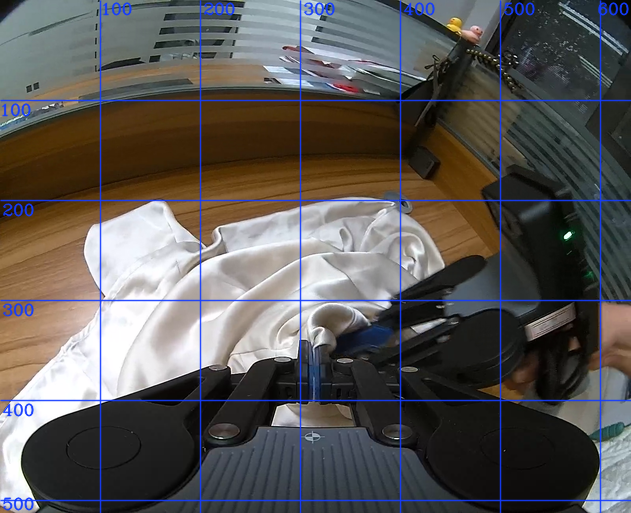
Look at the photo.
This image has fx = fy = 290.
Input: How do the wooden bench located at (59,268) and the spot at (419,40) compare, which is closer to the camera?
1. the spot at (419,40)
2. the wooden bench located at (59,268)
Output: 2.
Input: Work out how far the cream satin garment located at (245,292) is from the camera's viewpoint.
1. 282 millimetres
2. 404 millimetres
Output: 1.
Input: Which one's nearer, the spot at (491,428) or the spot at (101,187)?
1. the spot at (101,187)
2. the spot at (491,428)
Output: 2.
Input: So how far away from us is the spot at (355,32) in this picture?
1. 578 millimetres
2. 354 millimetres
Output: 2.
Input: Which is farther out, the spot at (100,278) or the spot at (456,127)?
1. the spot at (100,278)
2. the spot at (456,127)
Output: 2.
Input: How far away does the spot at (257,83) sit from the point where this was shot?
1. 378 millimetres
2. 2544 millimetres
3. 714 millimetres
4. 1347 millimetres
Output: 1.
